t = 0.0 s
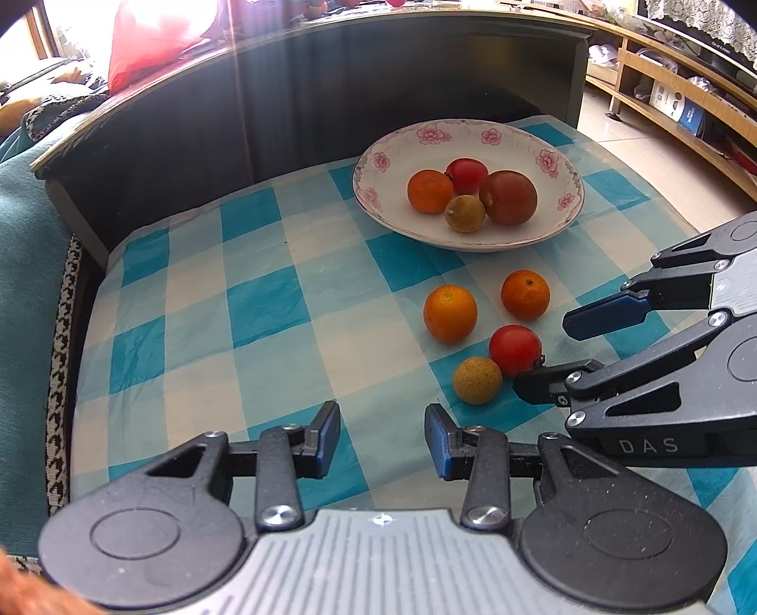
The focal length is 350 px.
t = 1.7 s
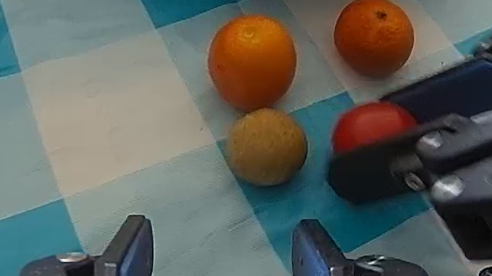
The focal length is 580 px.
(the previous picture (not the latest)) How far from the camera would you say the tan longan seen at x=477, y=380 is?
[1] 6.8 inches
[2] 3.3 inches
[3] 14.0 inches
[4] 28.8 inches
1
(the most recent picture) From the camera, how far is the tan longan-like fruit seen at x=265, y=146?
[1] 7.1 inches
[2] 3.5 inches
1
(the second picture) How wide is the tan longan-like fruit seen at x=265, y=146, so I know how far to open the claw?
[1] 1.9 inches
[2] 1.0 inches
2
